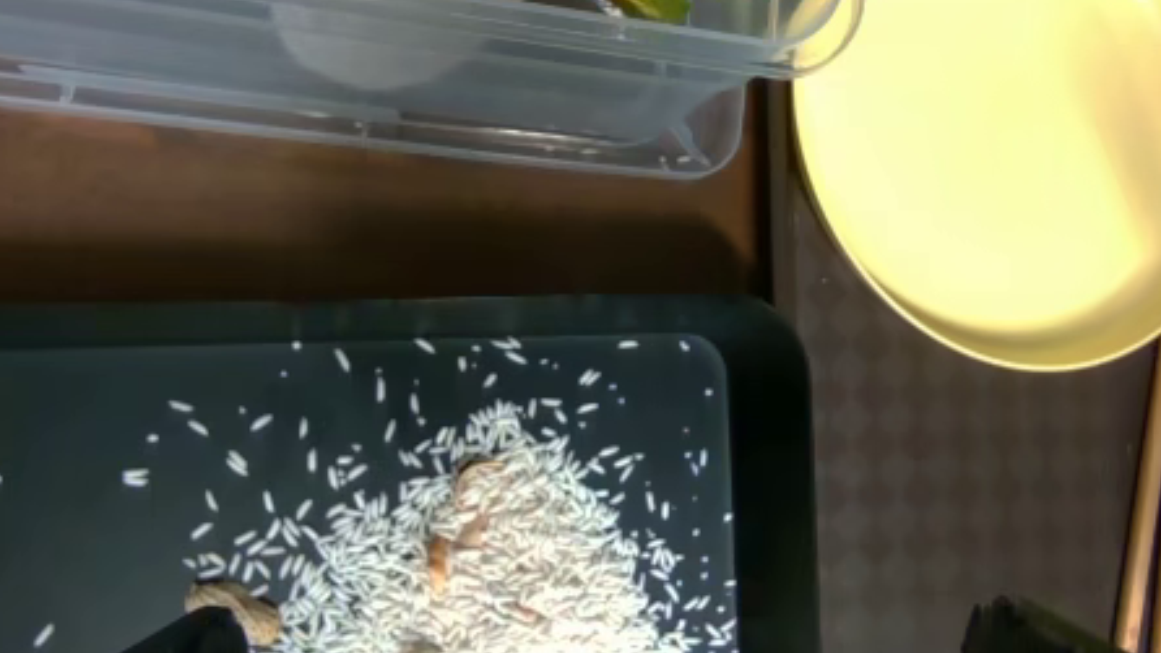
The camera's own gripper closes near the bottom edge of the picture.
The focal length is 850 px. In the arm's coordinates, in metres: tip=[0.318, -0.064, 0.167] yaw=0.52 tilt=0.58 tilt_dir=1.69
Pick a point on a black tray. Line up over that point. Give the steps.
Black tray: pixel (89, 368)
Going straight down, the gripper lands at: (462, 495)
Offset right in the image ≈ -0.106 m
Offset up in the image ≈ 0.038 m
Image right, in the arm's axes = (cos(yaw), sin(yaw)) = (cos(0.52), sin(0.52)) = (0.868, 0.497)
Image up, in the arm's axes = (-sin(yaw), cos(yaw)) = (-0.497, 0.868)
Move = offset right × image right + offset up × image up = -0.106 × (0.868, 0.497) + 0.038 × (-0.497, 0.868) = (-0.111, -0.020) m
Target = tip + move = (0.318, -0.064) + (-0.111, -0.020) = (0.207, -0.084) m
Length of the move = √((-0.111)² + (-0.020)²) = 0.113 m
Lined up before the move (within 0.02 m)? 0.113 ≥ 0.02, so no
